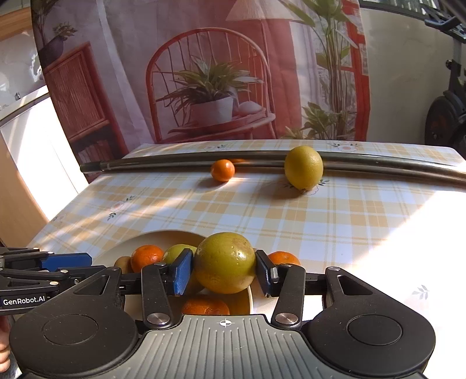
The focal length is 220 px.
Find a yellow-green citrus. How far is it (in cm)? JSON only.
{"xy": [224, 262], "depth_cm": 12.6}
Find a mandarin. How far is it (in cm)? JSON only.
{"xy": [145, 256], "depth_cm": 20.5}
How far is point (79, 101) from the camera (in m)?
0.534
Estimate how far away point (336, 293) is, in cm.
6.5
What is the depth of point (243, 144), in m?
0.466
